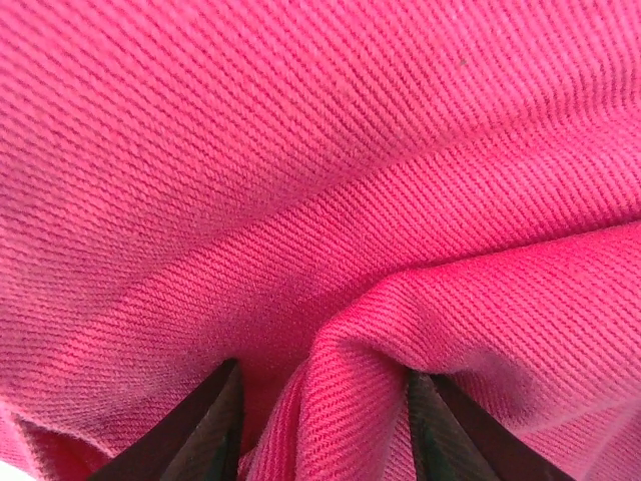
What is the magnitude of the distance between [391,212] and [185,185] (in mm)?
40

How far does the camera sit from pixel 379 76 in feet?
0.210

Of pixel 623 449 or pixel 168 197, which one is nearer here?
pixel 168 197

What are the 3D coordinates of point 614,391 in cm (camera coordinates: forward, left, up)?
(7.4, -5.6, -2.8)

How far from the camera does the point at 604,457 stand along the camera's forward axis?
0.109m

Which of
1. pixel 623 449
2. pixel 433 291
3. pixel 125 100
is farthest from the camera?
pixel 623 449

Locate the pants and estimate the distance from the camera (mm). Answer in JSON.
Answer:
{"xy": [331, 150], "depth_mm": 69}

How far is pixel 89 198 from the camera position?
0.063 m

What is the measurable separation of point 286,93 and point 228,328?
0.176ft

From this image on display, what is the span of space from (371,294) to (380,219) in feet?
0.052

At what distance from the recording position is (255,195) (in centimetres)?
7.2

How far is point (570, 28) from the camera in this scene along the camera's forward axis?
0.065m

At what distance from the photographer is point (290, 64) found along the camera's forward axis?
0.060 metres

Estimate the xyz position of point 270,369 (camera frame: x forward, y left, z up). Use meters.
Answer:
(0.097, 0.012, -0.031)

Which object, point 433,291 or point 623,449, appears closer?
point 433,291

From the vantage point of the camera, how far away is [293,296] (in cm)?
9.0

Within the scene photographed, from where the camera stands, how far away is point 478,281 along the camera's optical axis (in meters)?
0.077
